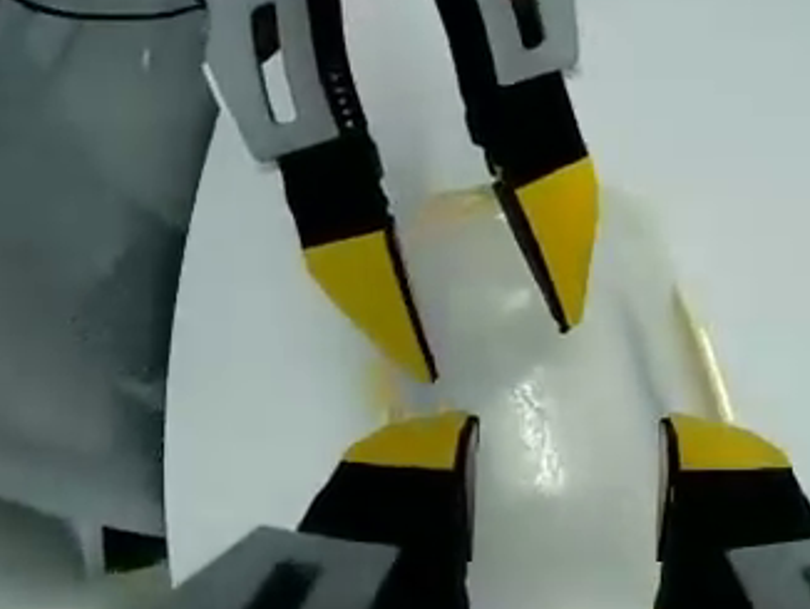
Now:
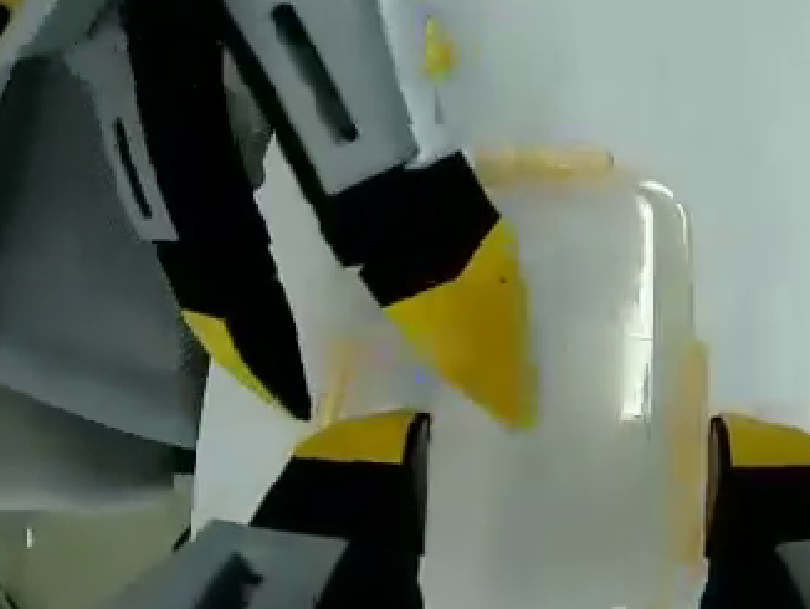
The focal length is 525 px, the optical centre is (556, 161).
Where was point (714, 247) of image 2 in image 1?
[647, 257]
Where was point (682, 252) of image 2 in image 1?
[621, 265]
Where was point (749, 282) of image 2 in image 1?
[682, 281]
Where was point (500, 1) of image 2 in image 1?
[415, 64]
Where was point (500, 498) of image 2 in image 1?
[511, 509]
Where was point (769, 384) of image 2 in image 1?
[719, 360]
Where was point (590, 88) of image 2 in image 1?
hidden
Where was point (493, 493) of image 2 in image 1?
[503, 506]
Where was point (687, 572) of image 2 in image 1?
hidden
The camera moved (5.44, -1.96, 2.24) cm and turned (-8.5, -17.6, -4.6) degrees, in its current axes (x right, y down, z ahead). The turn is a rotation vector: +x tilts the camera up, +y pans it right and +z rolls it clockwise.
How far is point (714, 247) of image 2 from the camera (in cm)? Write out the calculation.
Same point in image 1: (647, 257)
Lens distortion: small
Corrected for the turn = (647, 257) rotated by (8.5, 17.6, 4.6) degrees = (819, 198)
Shift in x = 819 - 714 = 105 px
Pixels from centre = 819 - 556 = 263 px
Depth = (focal length · move right - pixels from centre · move ahead) / shift = (525 · 5.44 - 263 · 2.24) / 105 = (2856 - 589.12) / 105 = 2266.88 / 105 = 21.6 cm
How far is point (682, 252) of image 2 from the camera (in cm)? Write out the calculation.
Same point in image 1: (621, 265)
Lens distortion: small
Corrected for the turn = (621, 265) rotated by (8.5, 17.6, 4.6) degrees = (788, 203)
Shift in x = 788 - 682 = 106 px
Pixels from centre = 788 - 556 = 232 px
Depth = (focal length · move right - pixels from centre · move ahead) / shift = (525 · 5.44 - 232 · 2.24) / 106 = (2856 - 519.68) / 106 = 2336.32 / 106 = 22.0 cm
